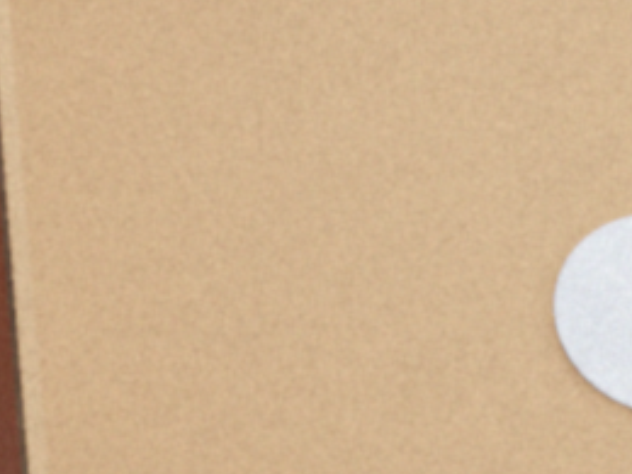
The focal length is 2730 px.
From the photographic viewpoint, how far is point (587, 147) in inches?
43.69

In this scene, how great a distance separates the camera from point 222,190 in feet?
3.568

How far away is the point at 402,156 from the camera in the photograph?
3.612 feet

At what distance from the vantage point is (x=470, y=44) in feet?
3.697
